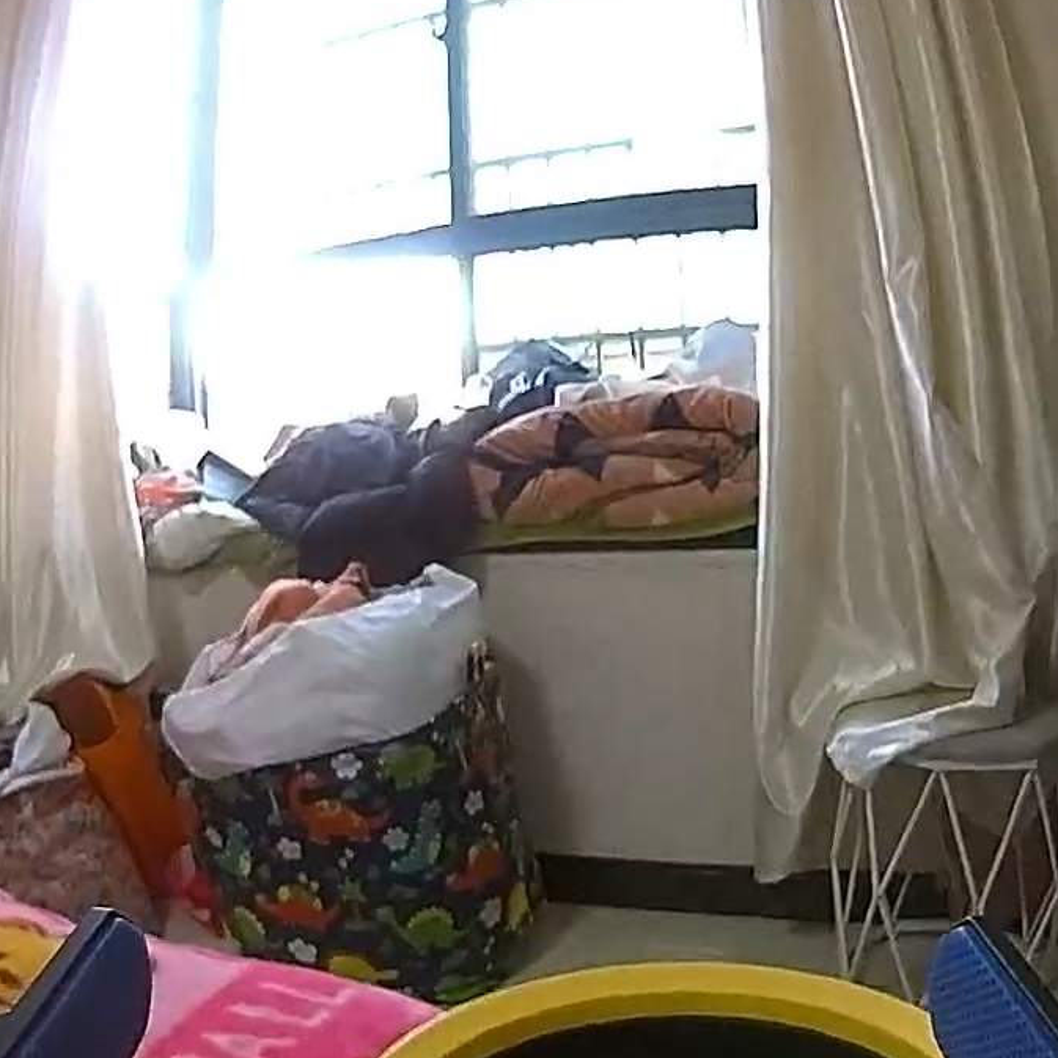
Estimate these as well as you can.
If the white plastic bag at (x=368, y=672) were pushed sideways toward the image's middle, would it go left or right?
=> right
To spot the white plastic bag at (x=368, y=672) near the beginning of an edge-to-edge sweep of the photo, should the sweep begin at the right or left edge?
=> left
